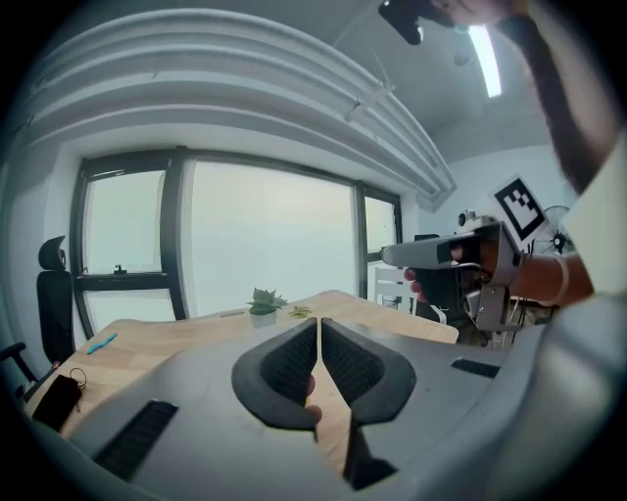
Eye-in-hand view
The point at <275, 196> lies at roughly 114.1 cm from the camera.
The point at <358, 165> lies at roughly 119.3 cm from the camera.
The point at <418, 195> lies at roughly 190.1 cm from the camera.
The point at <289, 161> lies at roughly 111.5 cm from the camera.
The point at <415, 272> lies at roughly 16.3 cm from the camera.
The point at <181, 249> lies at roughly 77.2 cm from the camera.
